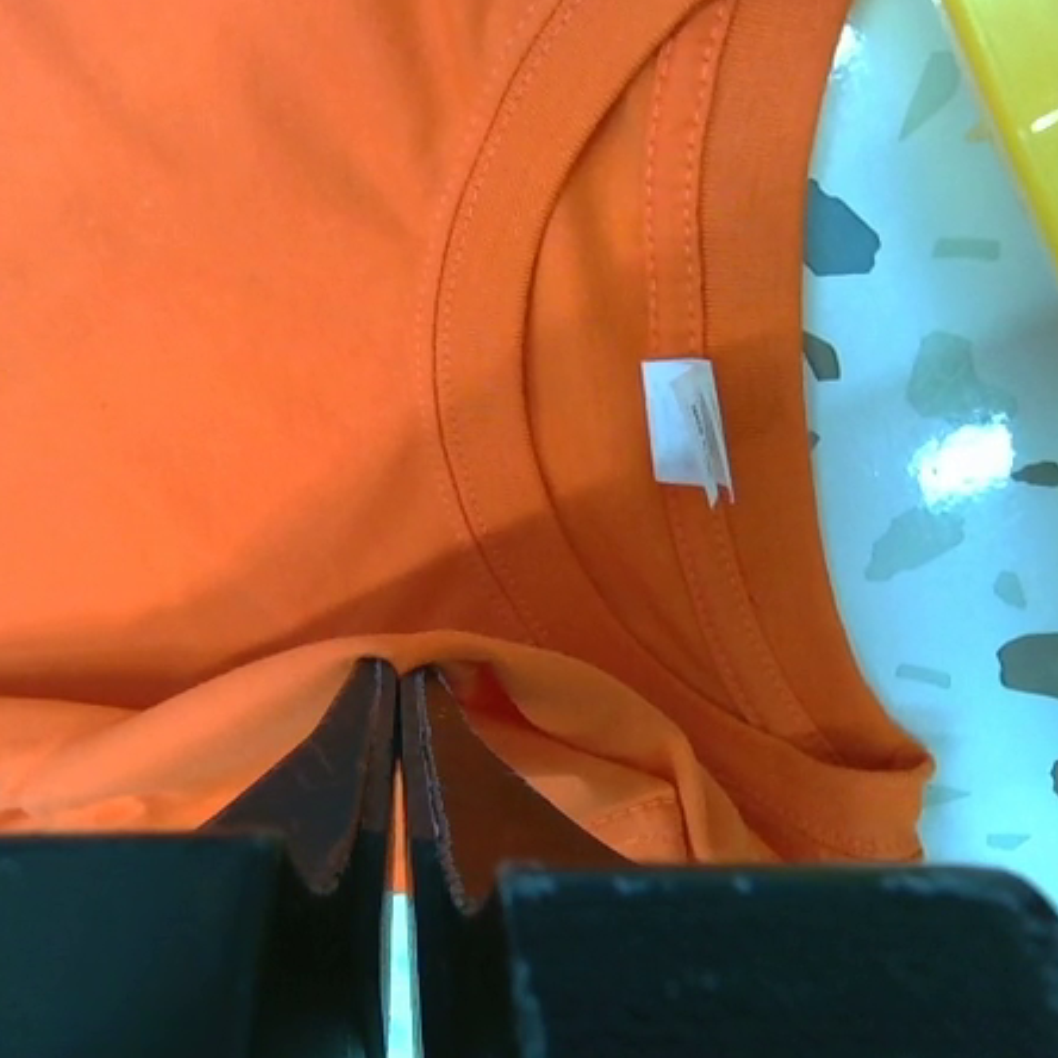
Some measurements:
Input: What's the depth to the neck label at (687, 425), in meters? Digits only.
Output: 0.19
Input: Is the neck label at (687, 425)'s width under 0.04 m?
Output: yes
